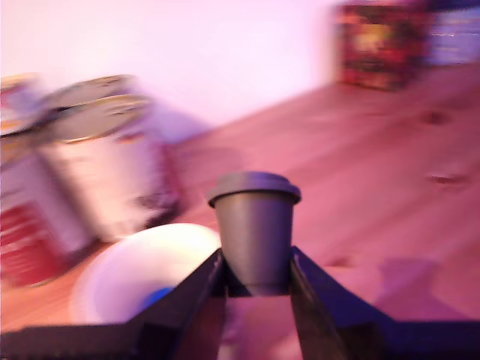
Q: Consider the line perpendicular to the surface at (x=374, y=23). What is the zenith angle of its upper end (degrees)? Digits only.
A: 88
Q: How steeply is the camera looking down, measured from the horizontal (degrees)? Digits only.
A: 33
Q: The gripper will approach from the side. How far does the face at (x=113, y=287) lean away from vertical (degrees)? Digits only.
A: 18
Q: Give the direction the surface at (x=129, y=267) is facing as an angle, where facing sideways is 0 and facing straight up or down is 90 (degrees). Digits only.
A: 15
